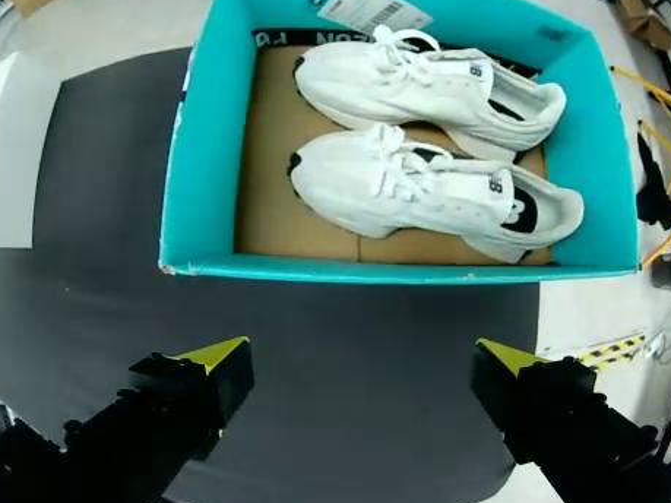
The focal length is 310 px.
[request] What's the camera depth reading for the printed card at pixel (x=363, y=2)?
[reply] That's 245 mm.
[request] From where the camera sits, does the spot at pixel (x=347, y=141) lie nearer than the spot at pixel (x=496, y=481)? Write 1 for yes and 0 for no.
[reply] 1
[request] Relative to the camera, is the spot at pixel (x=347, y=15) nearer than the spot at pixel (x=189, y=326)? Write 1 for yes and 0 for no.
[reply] 1
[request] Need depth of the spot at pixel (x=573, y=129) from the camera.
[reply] The camera is 267 mm from the spot at pixel (x=573, y=129).
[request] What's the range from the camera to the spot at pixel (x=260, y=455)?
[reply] That's 340 mm.
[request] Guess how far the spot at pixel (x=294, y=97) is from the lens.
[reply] I'd estimate 336 mm.
